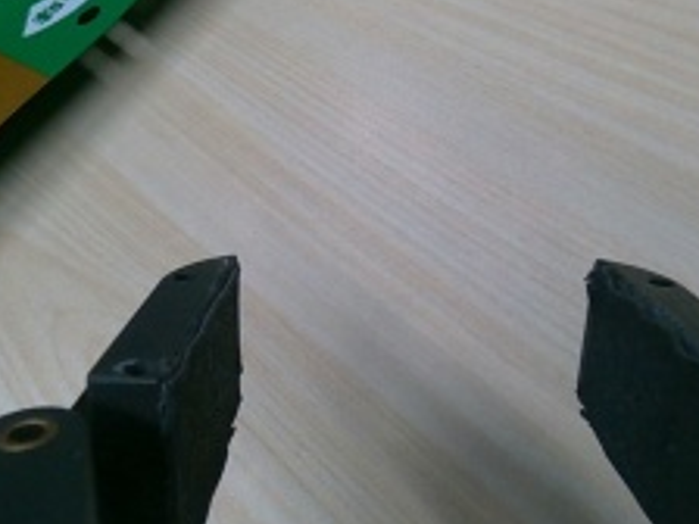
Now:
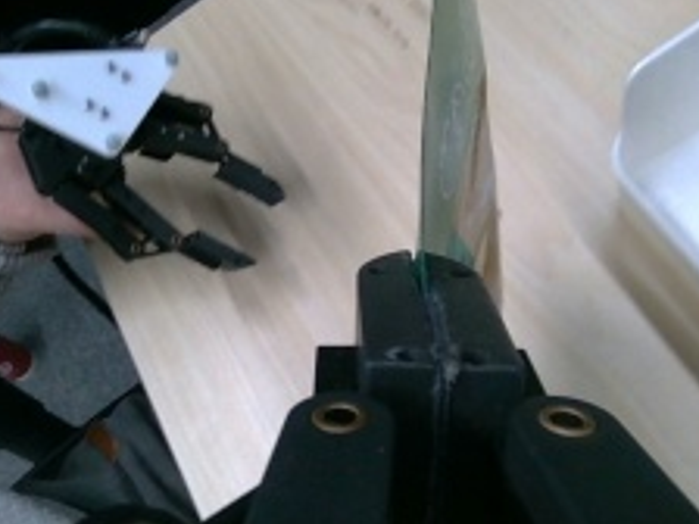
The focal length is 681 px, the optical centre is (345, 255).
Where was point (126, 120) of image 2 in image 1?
out of view
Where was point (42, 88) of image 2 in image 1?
out of view
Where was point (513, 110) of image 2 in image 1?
out of view
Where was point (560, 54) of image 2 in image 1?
out of view
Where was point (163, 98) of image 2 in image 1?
out of view
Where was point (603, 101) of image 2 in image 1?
out of view
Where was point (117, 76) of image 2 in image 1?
out of view
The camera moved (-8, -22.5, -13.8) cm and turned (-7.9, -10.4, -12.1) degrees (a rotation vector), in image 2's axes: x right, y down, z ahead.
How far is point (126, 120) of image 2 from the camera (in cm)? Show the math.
Match in image 1: out of view, so can't triangulate
Depth by eye ≈ 31.1 cm
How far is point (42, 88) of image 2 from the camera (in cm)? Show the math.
Match in image 1: out of view, so can't triangulate
Depth by eye ≈ 29.1 cm
